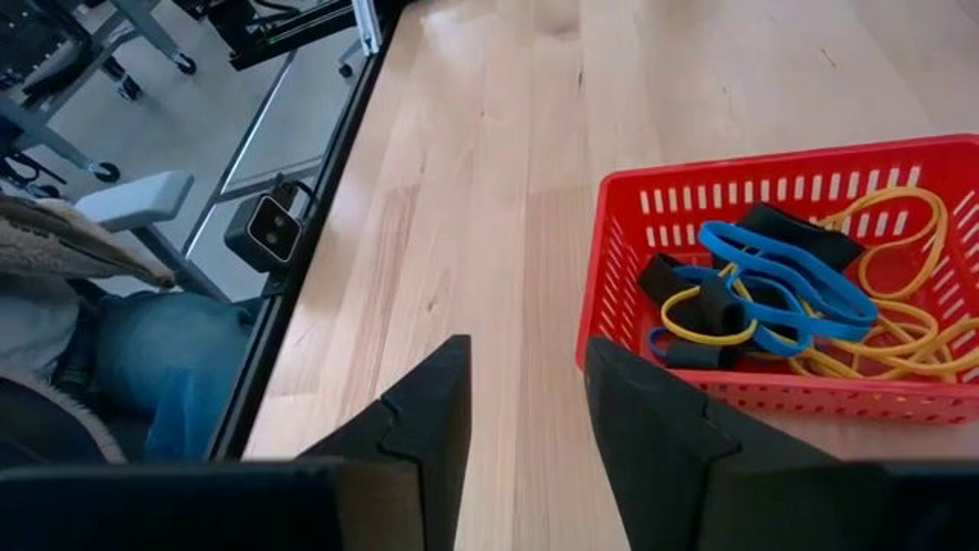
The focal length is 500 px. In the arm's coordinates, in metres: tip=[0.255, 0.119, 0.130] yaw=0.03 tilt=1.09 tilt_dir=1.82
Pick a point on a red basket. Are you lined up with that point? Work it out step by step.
Red basket: at (658, 201)
Where the gripper would land if lowered straight down: (643, 516)
Offset right in the picture ≈ 0.041 m
Offset up in the picture ≈ 0.139 m
Picture right, in the arm's axes = (cos(yaw), sin(yaw)) = (cos(0.03), sin(0.03)) = (1.000, 0.030)
Picture up, in the arm's axes = (-sin(yaw), cos(yaw)) = (-0.030, 1.000)
Move = offset right * picture right + offset up * picture up = 0.041 * (1.000, 0.030) + 0.139 * (-0.030, 1.000) = (0.037, 0.140) m
Target = tip + move = (0.255, 0.119) + (0.037, 0.140) = (0.292, 0.259) m
Length of the move = sqrt(0.037^2 + 0.140^2) = 0.145 m
Lined up (within 0.02 m)? 0.145 >= 0.02, so no
